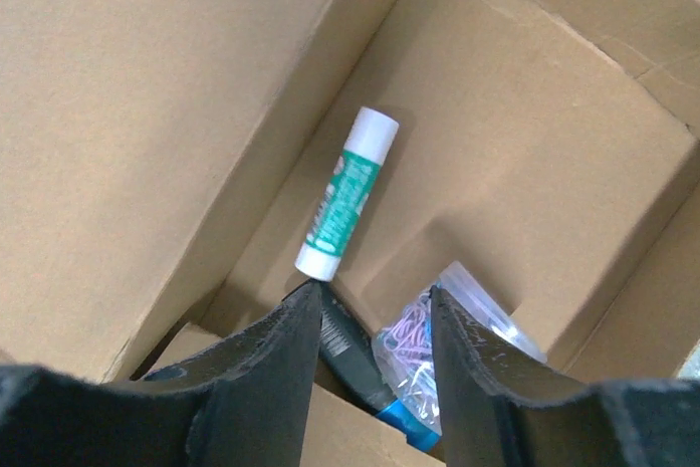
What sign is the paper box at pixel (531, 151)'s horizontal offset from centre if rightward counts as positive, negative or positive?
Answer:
Positive
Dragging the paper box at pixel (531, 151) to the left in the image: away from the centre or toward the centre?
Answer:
Toward the centre
